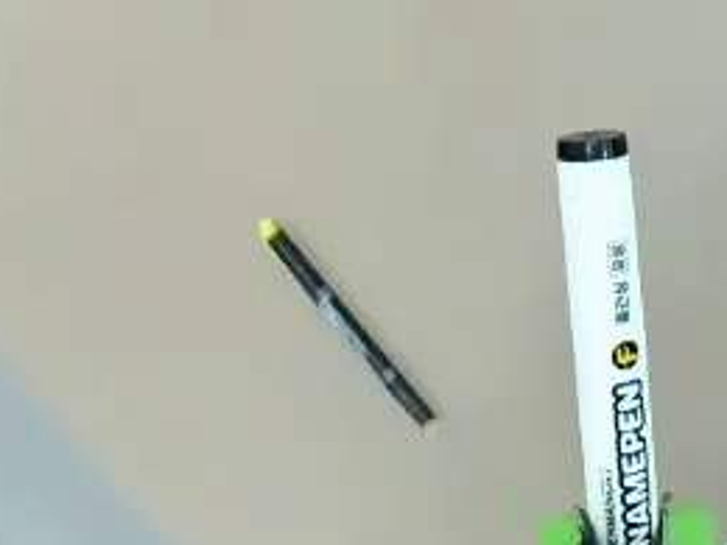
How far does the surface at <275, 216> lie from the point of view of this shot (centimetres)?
52.6
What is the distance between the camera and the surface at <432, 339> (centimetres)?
50.7
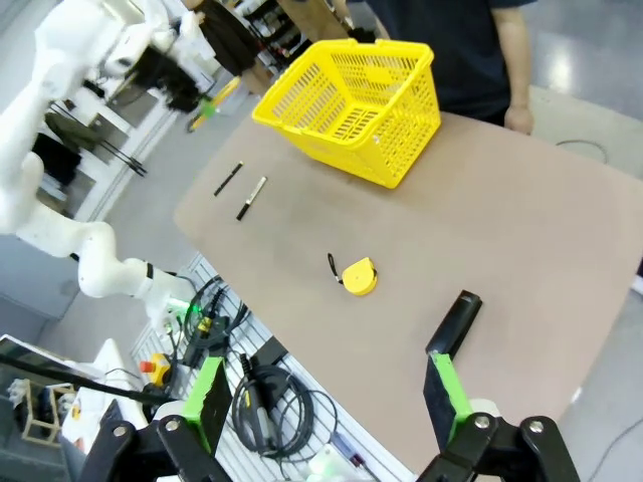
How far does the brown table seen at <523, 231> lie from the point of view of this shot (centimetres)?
53.4
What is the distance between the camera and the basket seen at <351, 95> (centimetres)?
86.9
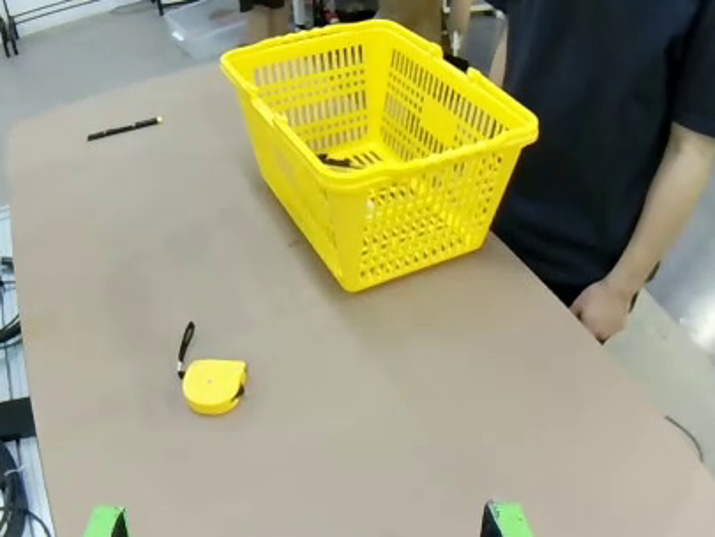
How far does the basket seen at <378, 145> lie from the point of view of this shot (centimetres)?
95.2
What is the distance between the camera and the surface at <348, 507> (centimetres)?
54.4
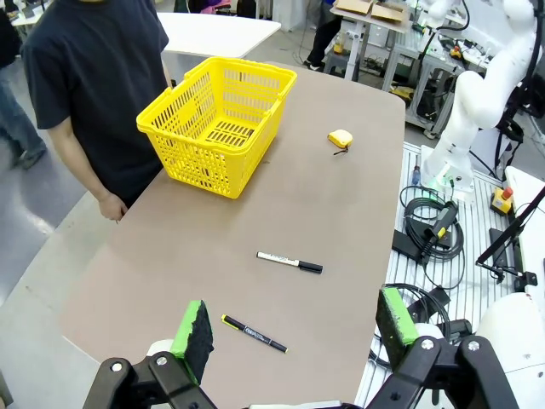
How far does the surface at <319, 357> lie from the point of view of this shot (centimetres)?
50.6
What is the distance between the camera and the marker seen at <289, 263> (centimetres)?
62.1
